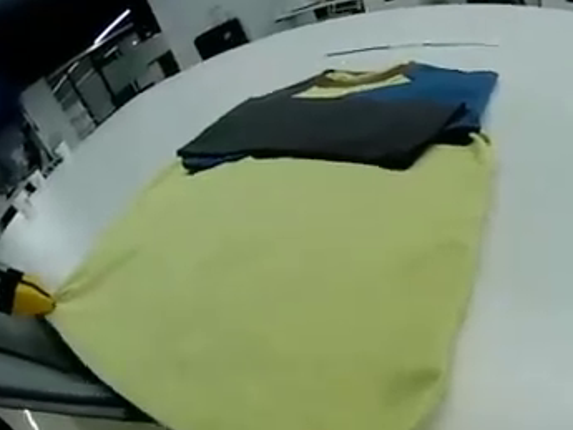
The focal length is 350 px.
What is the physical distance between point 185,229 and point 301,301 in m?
0.136

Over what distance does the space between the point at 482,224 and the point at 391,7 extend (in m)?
2.389

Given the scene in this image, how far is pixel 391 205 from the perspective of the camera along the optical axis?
0.623 feet

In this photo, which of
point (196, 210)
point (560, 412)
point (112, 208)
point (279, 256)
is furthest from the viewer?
point (112, 208)

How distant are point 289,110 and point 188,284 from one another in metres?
0.238

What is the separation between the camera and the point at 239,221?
0.237 meters

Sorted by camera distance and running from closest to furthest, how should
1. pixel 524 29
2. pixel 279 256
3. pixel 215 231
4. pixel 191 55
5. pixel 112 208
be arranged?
pixel 279 256 < pixel 215 231 < pixel 112 208 < pixel 524 29 < pixel 191 55

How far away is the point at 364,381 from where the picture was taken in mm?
119

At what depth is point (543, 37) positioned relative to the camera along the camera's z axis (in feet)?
1.371

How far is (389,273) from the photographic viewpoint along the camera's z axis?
6.04 inches

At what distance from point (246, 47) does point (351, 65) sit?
0.909 m

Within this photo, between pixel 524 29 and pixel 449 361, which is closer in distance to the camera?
pixel 449 361

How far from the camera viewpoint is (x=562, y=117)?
0.213 m

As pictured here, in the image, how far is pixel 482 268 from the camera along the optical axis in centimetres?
13.6

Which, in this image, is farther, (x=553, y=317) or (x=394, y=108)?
(x=394, y=108)

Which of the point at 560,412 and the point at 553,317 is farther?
the point at 553,317

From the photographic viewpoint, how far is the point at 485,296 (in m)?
0.125

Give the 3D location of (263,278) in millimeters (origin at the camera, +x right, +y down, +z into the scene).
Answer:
(-13, 33, 185)

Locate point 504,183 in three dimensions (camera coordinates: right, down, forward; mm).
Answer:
(122, -24, 174)

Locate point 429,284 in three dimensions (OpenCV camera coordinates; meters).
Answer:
(0.061, 0.029, 0.140)

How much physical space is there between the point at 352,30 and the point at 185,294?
2.531ft

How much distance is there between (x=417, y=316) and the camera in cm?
13.0

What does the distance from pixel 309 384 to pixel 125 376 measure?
0.383 feet
